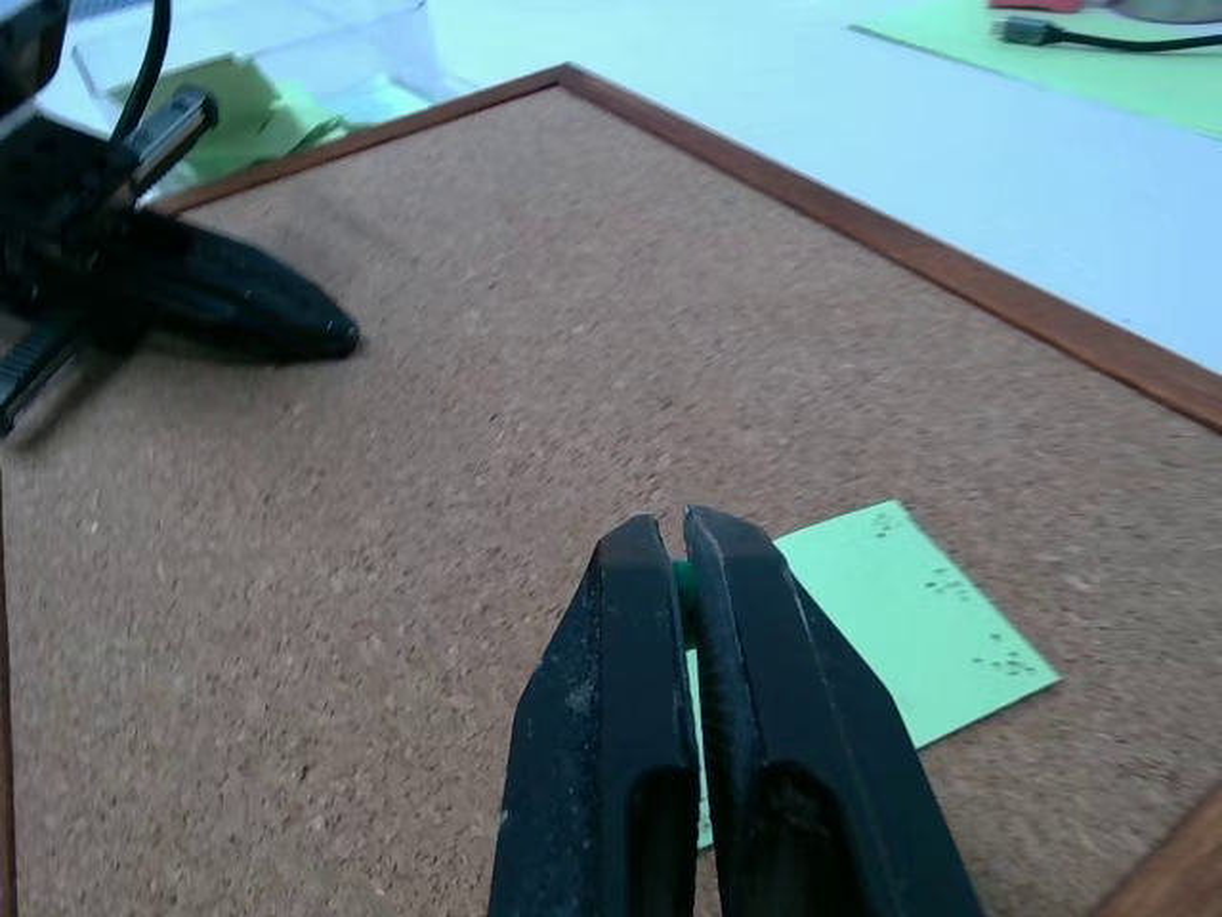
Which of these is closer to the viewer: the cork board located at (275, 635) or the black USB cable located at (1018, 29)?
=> the cork board
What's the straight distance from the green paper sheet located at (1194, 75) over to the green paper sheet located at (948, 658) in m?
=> 0.350 m
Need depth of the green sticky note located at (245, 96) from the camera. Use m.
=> 0.331 m
